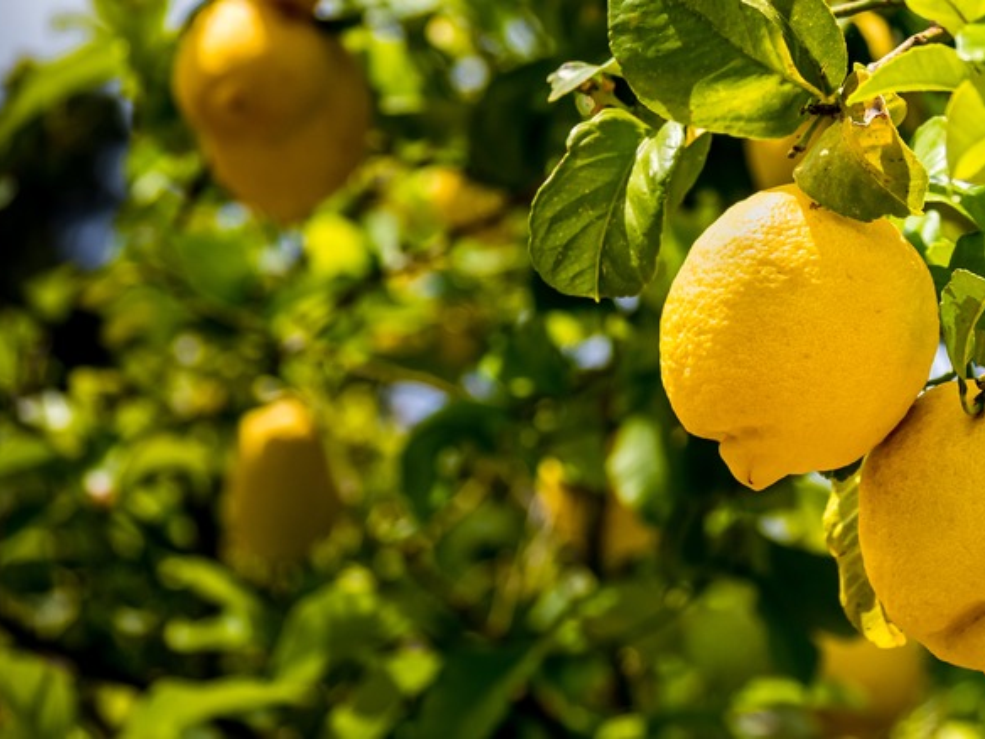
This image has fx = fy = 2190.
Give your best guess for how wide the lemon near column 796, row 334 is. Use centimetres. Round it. 8 centimeters
